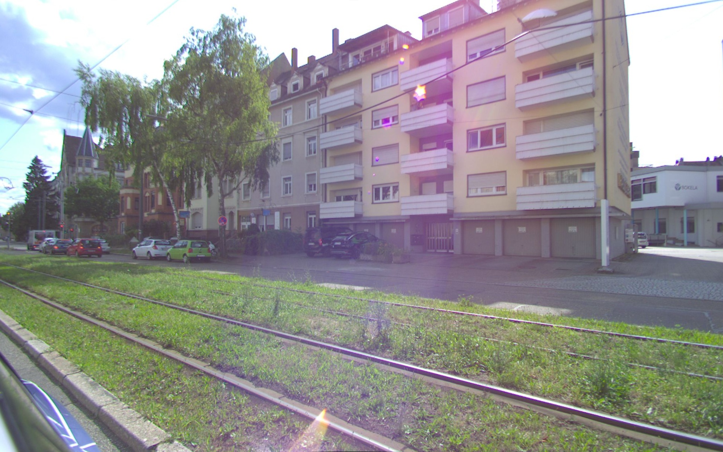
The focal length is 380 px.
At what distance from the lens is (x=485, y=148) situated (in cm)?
2333

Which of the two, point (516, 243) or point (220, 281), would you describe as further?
point (516, 243)

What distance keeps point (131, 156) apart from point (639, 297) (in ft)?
105

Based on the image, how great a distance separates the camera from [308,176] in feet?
110

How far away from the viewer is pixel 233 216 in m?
41.8

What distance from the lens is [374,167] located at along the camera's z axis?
94.1 ft

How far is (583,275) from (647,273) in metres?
2.68

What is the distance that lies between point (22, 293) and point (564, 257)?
22.4 meters

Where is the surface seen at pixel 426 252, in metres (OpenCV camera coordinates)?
(5.16, 1.96, 27.36)

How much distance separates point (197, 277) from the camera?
1345cm

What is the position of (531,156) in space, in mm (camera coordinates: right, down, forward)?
(9776, -3663, 20906)

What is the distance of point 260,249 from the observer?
89.9 ft

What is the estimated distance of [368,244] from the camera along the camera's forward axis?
23.7 metres

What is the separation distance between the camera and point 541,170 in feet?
71.3

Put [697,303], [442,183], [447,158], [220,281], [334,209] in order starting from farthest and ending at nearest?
1. [334,209]
2. [442,183]
3. [447,158]
4. [220,281]
5. [697,303]

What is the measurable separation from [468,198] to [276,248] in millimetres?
14047

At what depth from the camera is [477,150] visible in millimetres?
23492

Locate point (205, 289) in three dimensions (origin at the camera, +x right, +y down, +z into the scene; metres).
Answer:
(-4.21, 1.75, 10.49)

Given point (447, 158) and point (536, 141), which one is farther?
point (447, 158)

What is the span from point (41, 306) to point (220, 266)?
14500 mm

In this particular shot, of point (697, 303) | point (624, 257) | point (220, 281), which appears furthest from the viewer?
point (624, 257)

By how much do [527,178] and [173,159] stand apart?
2586 cm
